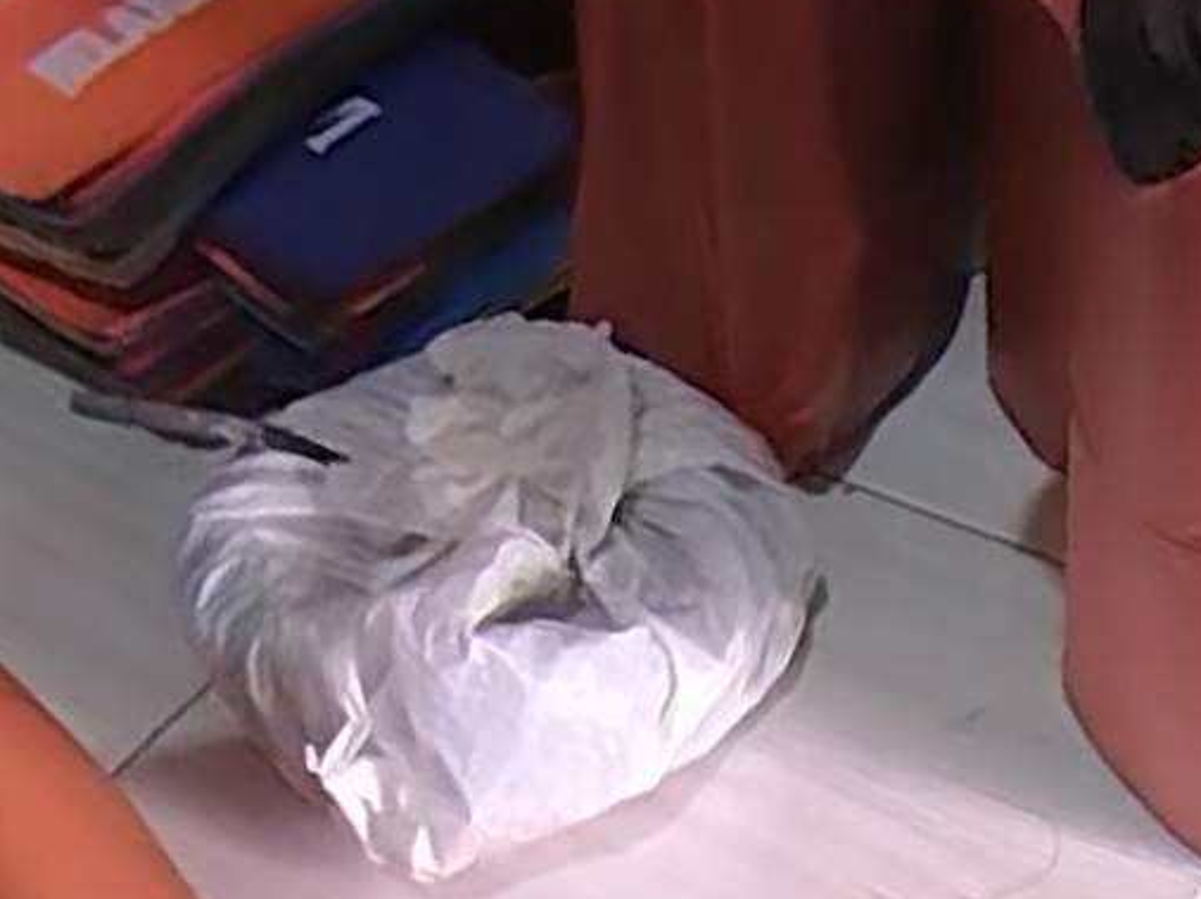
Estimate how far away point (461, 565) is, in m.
0.64
